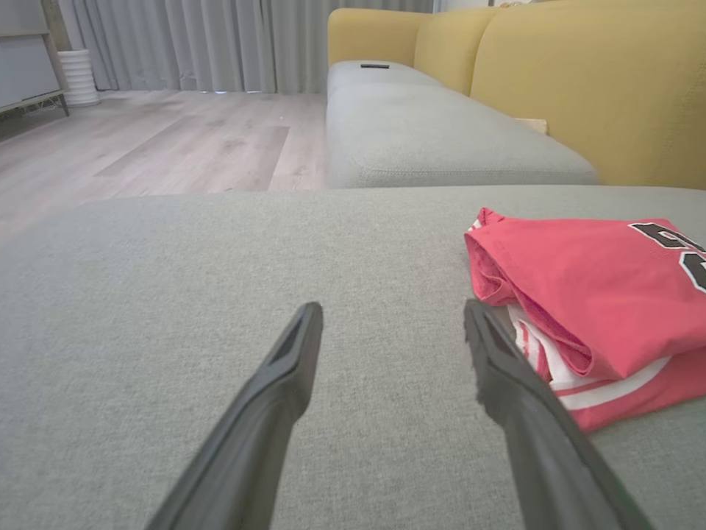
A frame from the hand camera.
Q: the camera and point column 534, row 80 more than 600 mm apart?
A: Yep
Q: What is the distance between the camera and point column 430, row 198?
A: 436 mm
Q: Which of point column 415, row 241 and point column 537, row 491 is the camera farther from?
A: Point column 415, row 241
